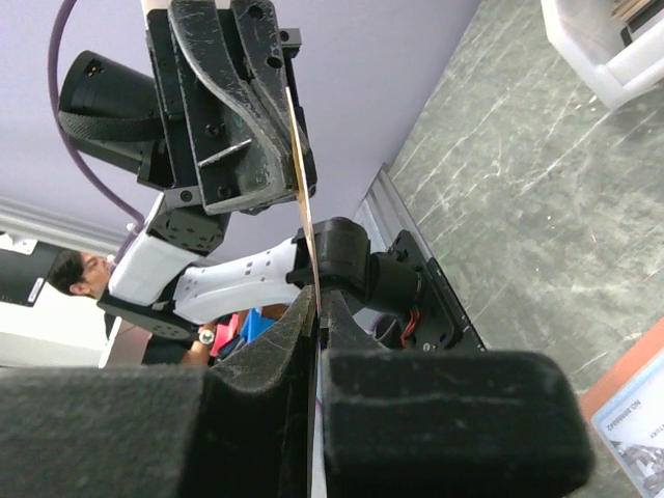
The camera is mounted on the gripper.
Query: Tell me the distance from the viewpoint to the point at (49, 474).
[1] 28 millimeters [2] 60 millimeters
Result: 1
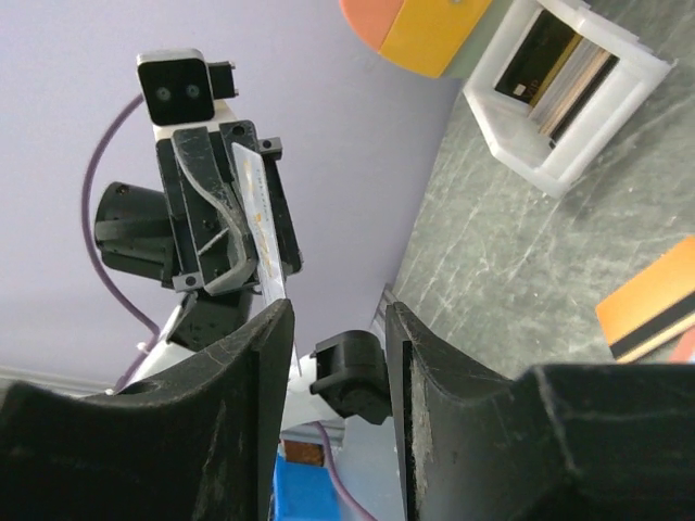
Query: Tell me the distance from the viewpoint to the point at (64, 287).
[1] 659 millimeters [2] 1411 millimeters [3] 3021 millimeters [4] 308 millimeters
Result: 1
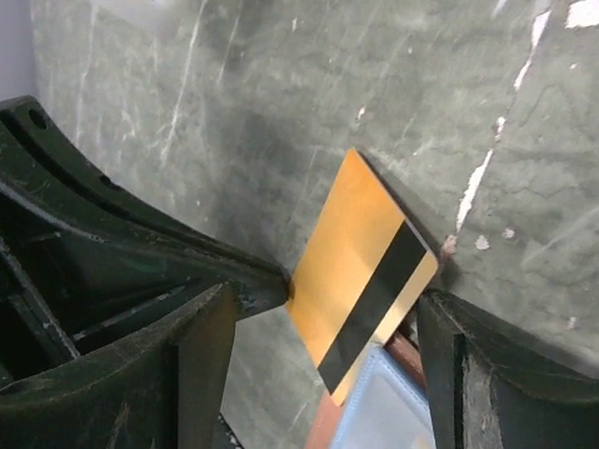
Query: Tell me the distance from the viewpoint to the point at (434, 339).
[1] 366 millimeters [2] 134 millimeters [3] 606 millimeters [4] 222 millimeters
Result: 2
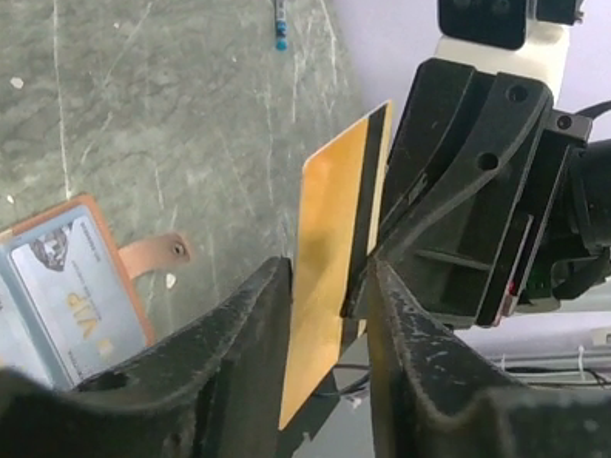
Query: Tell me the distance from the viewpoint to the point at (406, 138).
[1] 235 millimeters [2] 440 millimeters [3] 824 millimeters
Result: 1
